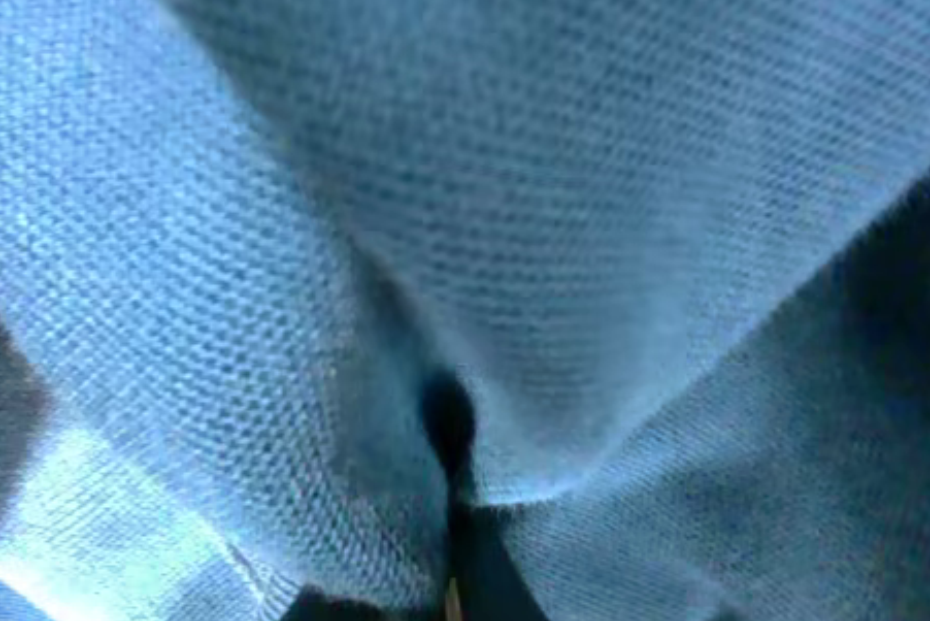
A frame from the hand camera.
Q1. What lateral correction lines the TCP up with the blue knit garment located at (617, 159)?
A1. Estimate: 2.1 cm right.

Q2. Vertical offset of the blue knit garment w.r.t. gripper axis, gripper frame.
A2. Approximately 5.3 cm up.

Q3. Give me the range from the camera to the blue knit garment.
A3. The depth is 6.8 cm.

